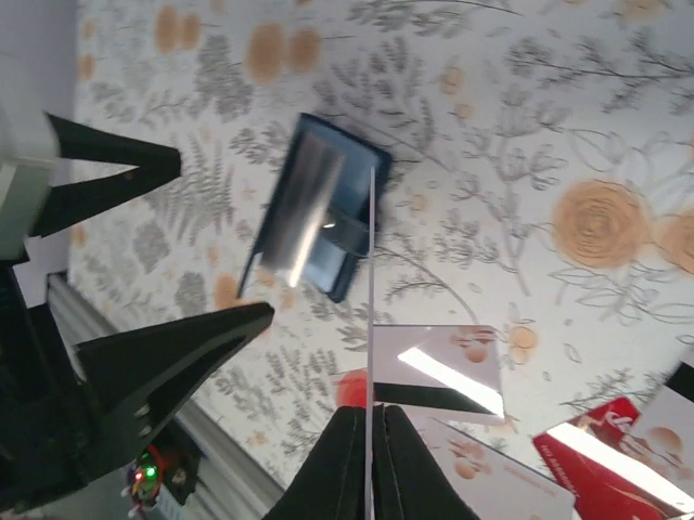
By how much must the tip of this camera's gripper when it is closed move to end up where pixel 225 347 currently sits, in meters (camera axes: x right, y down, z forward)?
(-0.055, 0.000, 0.094)

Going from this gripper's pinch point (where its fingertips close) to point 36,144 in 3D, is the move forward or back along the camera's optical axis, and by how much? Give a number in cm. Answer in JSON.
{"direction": "forward", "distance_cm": 2.3}

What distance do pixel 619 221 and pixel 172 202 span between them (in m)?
0.377

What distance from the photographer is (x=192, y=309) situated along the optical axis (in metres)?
0.437

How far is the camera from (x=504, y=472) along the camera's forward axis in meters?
0.242

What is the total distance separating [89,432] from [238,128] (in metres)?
0.273

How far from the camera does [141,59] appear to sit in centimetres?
46.2

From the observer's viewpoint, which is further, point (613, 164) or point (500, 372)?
point (500, 372)

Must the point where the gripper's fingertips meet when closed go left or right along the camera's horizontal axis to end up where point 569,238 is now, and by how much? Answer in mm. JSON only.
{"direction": "right", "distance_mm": 98}

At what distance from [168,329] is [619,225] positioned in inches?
7.39

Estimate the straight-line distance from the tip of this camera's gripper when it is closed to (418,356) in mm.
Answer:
183

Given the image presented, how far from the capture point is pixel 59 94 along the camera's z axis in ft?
1.999

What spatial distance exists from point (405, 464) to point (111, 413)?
0.352ft

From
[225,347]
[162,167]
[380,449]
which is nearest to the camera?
[380,449]

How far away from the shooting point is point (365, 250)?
0.279 meters

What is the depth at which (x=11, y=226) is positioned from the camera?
0.445 feet

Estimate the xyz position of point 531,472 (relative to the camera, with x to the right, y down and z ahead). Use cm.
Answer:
(9.5, 10.9, 23.2)

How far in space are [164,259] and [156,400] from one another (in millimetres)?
307

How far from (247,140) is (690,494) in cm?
34.1

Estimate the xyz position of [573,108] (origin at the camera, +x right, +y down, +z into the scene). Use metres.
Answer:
(0.103, -0.069, 0.207)

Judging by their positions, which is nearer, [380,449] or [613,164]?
[380,449]

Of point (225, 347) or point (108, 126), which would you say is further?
point (108, 126)

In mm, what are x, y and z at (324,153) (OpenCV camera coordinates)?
(-13, -62, 273)

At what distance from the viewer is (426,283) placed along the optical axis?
26.6cm

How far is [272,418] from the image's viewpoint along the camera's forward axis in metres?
0.372

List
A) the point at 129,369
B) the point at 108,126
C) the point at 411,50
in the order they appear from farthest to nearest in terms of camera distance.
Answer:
the point at 108,126 > the point at 411,50 > the point at 129,369

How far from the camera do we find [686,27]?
177 millimetres
